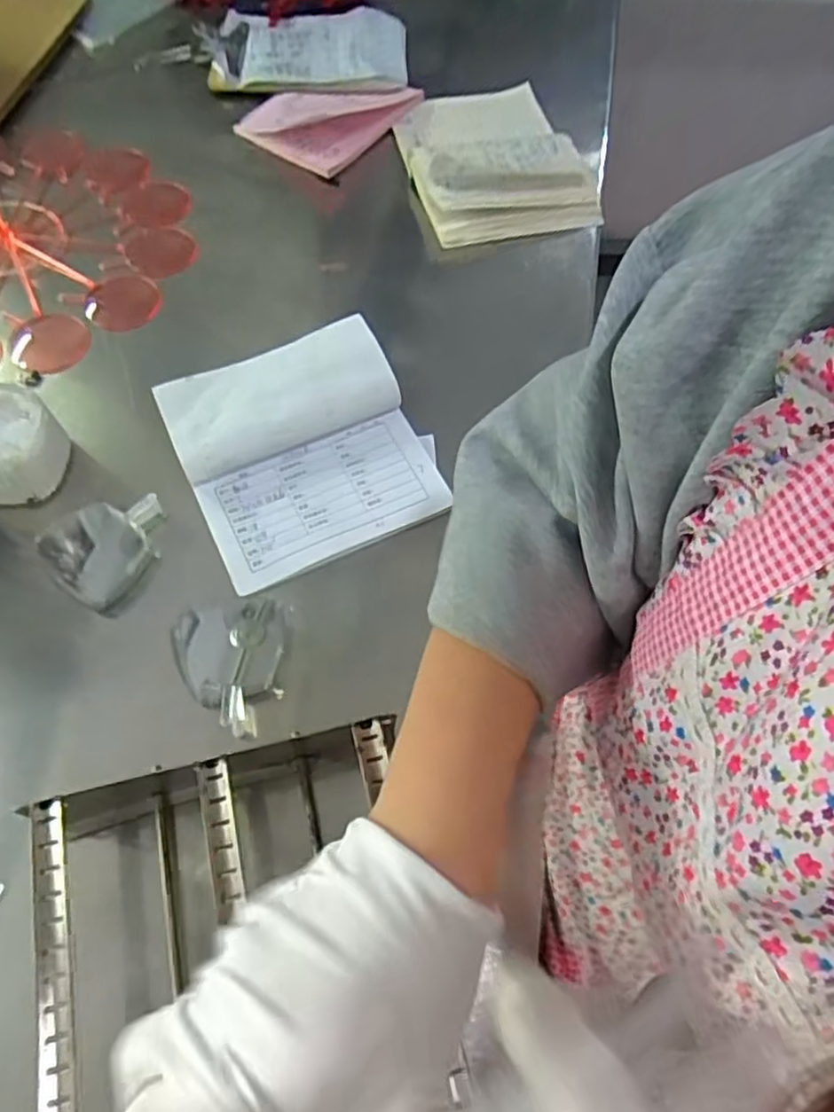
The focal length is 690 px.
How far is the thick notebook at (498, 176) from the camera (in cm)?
72.5
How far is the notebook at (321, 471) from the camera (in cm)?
53.0
